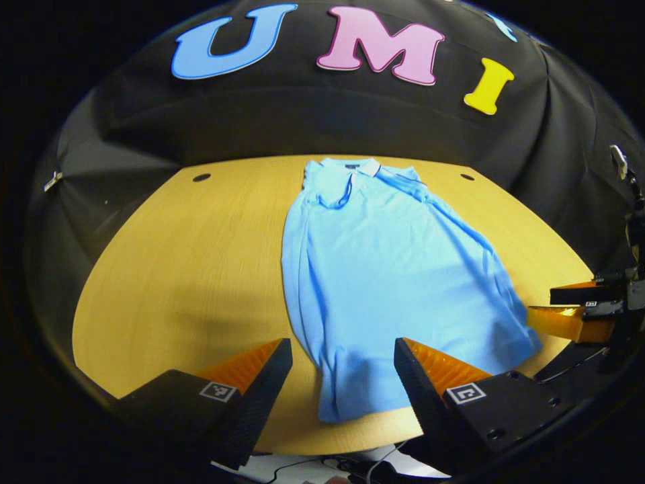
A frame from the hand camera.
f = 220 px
Prompt: Which object, point (325, 302) or point (203, 113), has more distance to the camera?
Response: point (203, 113)

Prompt: If I'm looking through this camera, how far away is point (248, 214)? Use centimeters. Digits only.
Response: 36.2

Prompt: Relative to the camera, is point (230, 333) farther off than point (201, 112)?
Response: no

Prompt: Along the viewing direction, how far away is point (345, 348)? Use centimeters. Digits only.
Response: 17.8

Prompt: How far does point (454, 278) lie from the point of view of this shot? Use centimeters. Digits only.
Response: 24.3

Prompt: Judging from the image, how far is point (203, 113) from point (325, 302)? Use centimeters. Digits only.
Response: 60.8

